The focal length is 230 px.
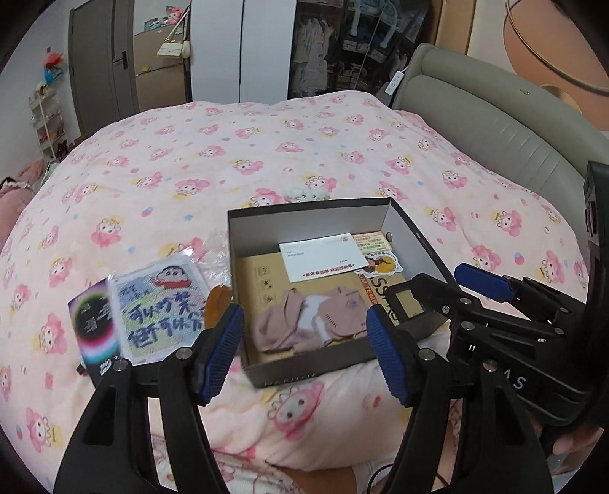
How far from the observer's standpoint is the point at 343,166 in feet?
2.115

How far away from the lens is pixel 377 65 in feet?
5.016

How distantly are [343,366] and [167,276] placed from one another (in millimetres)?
305

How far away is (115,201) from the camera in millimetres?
438

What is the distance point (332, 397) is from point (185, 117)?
1083 millimetres

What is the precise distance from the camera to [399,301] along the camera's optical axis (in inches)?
13.60

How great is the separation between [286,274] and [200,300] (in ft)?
0.467

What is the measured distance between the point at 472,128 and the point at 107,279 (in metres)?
1.297

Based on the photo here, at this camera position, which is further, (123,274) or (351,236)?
(351,236)

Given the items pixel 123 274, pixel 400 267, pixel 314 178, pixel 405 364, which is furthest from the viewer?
pixel 314 178

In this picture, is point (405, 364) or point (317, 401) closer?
point (405, 364)

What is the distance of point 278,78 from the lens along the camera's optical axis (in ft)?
4.909

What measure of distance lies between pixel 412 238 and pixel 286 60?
1.783 meters

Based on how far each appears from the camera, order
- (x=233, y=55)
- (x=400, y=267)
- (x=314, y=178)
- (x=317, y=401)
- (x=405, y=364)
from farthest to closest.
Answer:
(x=233, y=55) → (x=314, y=178) → (x=400, y=267) → (x=317, y=401) → (x=405, y=364)

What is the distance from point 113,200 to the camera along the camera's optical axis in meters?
0.439

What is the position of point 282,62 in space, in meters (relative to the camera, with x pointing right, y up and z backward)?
(-0.156, 1.433, -1.394)

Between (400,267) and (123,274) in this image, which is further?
(400,267)

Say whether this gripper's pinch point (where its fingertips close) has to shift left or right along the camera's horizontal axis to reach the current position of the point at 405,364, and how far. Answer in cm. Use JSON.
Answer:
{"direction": "right", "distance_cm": 3.7}

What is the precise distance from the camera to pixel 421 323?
26.8 cm

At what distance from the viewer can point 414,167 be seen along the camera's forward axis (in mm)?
647

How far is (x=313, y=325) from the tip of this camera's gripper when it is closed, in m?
0.182

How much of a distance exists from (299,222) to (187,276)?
21.0cm

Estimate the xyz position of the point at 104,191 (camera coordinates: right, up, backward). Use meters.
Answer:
(-0.522, 0.148, -0.438)

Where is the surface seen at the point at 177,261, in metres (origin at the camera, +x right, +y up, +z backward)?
(-0.222, -0.025, -0.373)

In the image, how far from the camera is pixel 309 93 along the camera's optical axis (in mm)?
1669

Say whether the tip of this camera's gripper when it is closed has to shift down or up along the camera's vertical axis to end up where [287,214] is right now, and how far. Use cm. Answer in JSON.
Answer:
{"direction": "up", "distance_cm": 8.8}

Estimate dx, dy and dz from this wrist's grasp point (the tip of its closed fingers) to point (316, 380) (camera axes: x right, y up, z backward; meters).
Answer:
(0.017, -0.137, -0.136)
